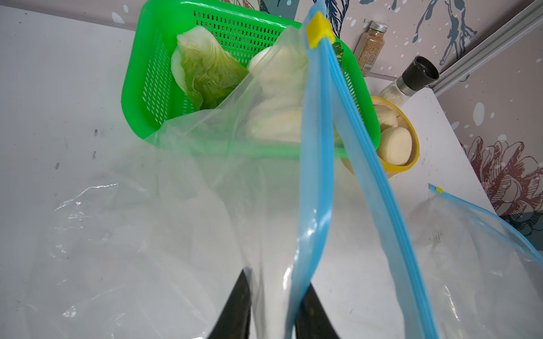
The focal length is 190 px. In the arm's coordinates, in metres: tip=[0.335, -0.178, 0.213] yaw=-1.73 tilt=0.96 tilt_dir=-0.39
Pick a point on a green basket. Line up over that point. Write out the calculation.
Green basket: pixel (246, 30)
Spot straight below the gripper: (225, 267)
Gap right in the picture ~ -0.009 m (measured parallel to the ground, though from here the point appears right of the landing spot)
Gap up in the picture ~ 0.365 m
Picture right, in the arm's axes = (cos(yaw), sin(yaw)) = (cos(-1.73), sin(-1.73)) = (-0.159, -0.987)
Picture up, in the arm's axes = (-sin(yaw), cos(yaw)) = (0.987, -0.159)
Move = gap right * picture right + gap up * picture up = -0.009 * (-0.159, -0.987) + 0.365 * (0.987, -0.159) = (0.362, -0.049) m
Target = tip + move = (0.335, -0.178) + (0.362, -0.049) = (0.697, -0.227) m
Distance to move = sqrt(0.362**2 + (-0.049)**2) = 0.365 m
Already lined up (within 0.02 m)? 0.365 >= 0.02, so no
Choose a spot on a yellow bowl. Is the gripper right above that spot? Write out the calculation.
Yellow bowl: pixel (391, 168)
Spot straight below the gripper: (225, 267)
Gap right in the picture ~ 0.279 m
Gap up in the picture ~ 0.153 m
Picture right, in the arm's axes = (cos(yaw), sin(yaw)) = (cos(-1.73), sin(-1.73)) = (-0.159, -0.987)
Picture up, in the arm's axes = (-sin(yaw), cos(yaw)) = (0.987, -0.159)
Move = gap right * picture right + gap up * picture up = 0.279 * (-0.159, -0.987) + 0.153 * (0.987, -0.159) = (0.107, -0.300) m
Target = tip + move = (0.335, -0.178) + (0.107, -0.300) = (0.442, -0.478) m
Distance to move = sqrt(0.107**2 + (-0.300)**2) = 0.319 m
Lined up (within 0.02 m)? 0.319 >= 0.02, so no
